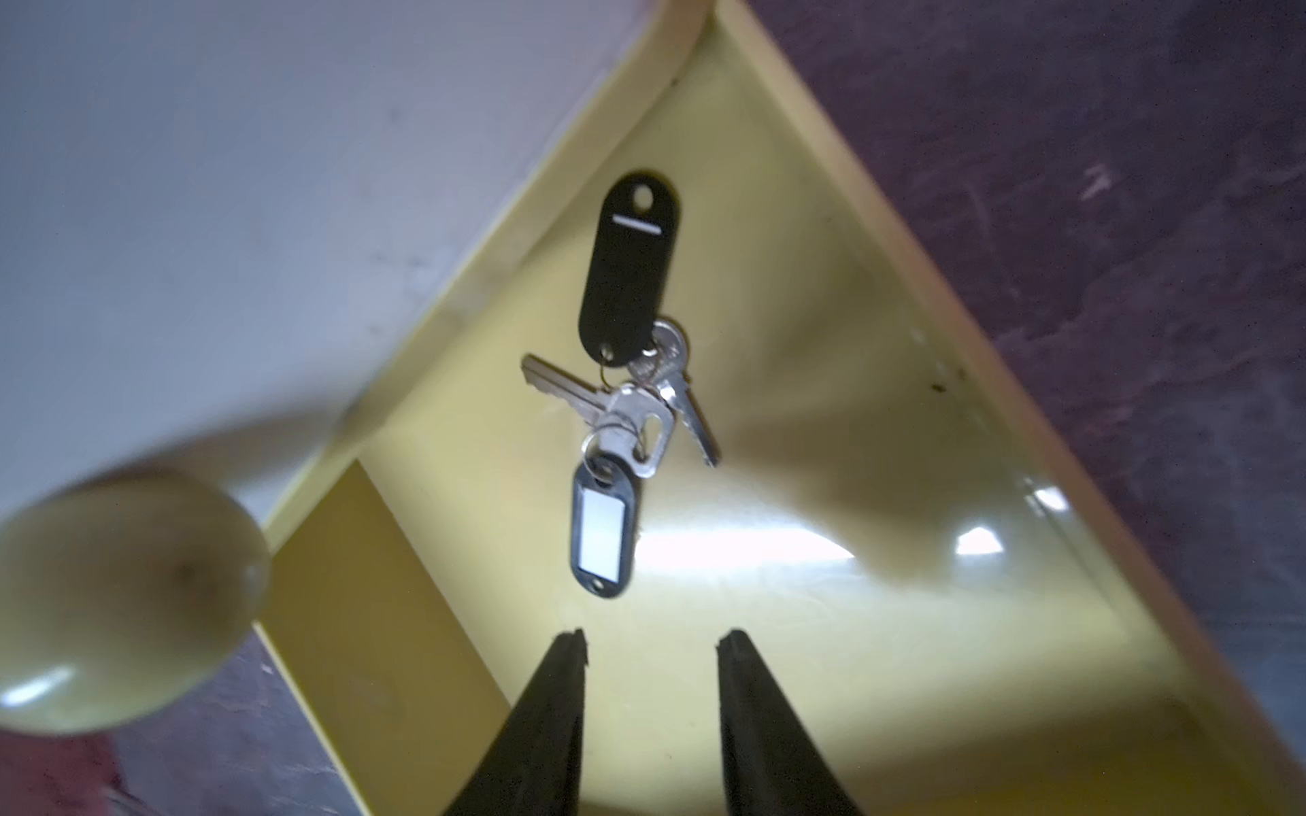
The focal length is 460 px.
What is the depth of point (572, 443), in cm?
15.0
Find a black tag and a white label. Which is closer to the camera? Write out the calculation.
Black tag: at (630, 269), depth ≈ 12.6 cm
White label: at (600, 530), depth ≈ 15.2 cm
Compare the depths: 12.6 < 15.2
Closer: black tag
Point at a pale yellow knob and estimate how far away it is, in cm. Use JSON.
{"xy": [127, 600], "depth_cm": 5.3}
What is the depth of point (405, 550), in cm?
18.4
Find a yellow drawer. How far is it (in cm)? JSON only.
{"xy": [849, 636], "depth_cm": 12.9}
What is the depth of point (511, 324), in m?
0.152
